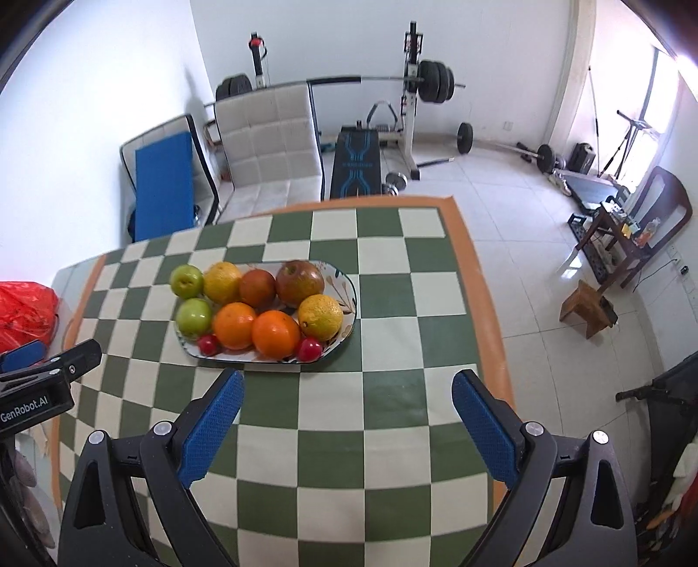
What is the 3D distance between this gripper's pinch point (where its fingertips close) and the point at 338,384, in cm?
21.5

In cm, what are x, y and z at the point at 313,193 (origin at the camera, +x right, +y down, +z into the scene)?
(-13.1, -40.4, 100.3)

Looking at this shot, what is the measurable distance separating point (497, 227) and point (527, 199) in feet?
1.828

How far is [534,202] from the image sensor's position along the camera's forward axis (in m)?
1.601

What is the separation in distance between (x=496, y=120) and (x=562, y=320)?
1849 millimetres

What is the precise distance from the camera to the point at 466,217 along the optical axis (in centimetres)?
150.4

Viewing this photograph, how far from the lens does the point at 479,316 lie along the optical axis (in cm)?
36.5

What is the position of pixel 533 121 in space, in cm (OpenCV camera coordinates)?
(176.9, -165.7, 166.9)

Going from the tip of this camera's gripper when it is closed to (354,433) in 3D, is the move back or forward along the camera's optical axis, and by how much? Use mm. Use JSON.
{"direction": "forward", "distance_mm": 167}

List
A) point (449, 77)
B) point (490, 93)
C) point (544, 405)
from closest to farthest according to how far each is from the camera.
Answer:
1. point (544, 405)
2. point (449, 77)
3. point (490, 93)

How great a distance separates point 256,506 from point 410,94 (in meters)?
2.089

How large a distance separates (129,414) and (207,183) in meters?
1.029

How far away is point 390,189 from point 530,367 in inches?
48.65

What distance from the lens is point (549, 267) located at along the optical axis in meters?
1.286

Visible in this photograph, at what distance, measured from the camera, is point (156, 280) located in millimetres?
438

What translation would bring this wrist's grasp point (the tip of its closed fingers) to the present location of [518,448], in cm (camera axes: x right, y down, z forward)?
(5.2, 1.1, -6.9)

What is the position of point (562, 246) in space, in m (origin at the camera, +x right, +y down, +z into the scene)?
(1.466, -0.334, 1.371)

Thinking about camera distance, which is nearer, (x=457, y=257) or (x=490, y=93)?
(x=457, y=257)

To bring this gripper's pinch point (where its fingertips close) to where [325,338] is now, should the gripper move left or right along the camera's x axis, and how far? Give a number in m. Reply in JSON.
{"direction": "left", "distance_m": 0.026}

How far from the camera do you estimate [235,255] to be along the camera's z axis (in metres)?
0.453

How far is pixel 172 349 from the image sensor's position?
1.188ft

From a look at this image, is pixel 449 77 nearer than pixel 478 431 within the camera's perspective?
No

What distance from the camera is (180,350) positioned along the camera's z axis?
361 millimetres

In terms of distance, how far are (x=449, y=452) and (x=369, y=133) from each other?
1.965 metres

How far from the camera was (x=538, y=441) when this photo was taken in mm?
60

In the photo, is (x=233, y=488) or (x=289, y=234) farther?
(x=289, y=234)

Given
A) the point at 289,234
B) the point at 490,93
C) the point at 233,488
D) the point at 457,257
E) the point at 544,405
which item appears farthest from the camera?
the point at 490,93
